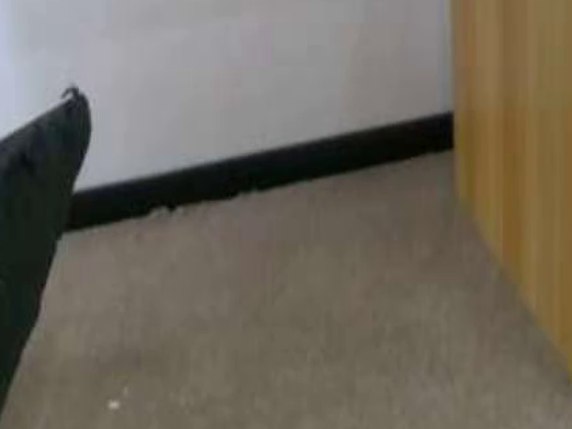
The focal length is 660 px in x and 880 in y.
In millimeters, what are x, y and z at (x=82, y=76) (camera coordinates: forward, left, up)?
(963, 301, 154)

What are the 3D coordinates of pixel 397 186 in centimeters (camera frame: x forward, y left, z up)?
(99.5, -17.0, 3.4)

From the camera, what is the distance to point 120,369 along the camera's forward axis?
30.48 inches

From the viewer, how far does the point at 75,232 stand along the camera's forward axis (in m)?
1.026

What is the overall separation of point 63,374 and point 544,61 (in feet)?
1.933

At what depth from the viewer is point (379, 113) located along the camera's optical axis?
1.031 m

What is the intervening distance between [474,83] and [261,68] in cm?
33.0

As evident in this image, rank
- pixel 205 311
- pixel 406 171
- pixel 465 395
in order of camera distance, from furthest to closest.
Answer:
1. pixel 406 171
2. pixel 205 311
3. pixel 465 395

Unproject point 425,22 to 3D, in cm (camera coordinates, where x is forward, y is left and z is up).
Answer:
(99.3, -21.8, 22.5)

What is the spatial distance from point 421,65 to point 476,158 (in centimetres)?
21.0

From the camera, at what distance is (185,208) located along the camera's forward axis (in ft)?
3.403

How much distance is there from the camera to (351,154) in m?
1.039

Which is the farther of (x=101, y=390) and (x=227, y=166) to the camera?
(x=227, y=166)

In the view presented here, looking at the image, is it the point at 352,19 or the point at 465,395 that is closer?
the point at 465,395

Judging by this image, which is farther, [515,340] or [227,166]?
[227,166]

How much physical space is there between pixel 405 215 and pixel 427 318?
0.196 meters

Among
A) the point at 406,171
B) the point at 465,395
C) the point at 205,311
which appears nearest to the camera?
the point at 465,395

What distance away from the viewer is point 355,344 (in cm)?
74.6

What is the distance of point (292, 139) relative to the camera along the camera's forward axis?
1030 millimetres

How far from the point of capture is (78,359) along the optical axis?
798mm

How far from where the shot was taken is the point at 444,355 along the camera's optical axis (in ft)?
2.341

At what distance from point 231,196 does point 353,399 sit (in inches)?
16.75

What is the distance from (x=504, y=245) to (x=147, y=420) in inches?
17.25
